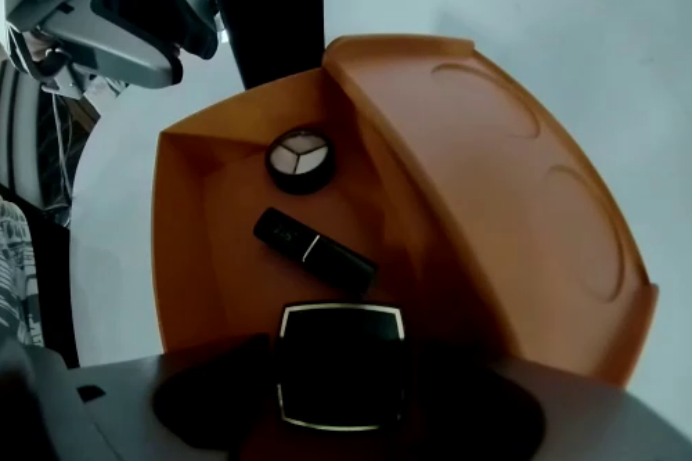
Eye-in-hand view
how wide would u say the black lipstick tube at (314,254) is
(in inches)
Maybe 0.8 inches.
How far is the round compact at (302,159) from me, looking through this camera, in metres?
0.138 metres from the camera.
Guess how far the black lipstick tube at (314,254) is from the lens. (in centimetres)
The depth is 11.0 centimetres.
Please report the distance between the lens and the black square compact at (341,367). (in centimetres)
Depth: 9.4 centimetres.
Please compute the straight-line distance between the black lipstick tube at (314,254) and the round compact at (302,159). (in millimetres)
Just about 70 millimetres.
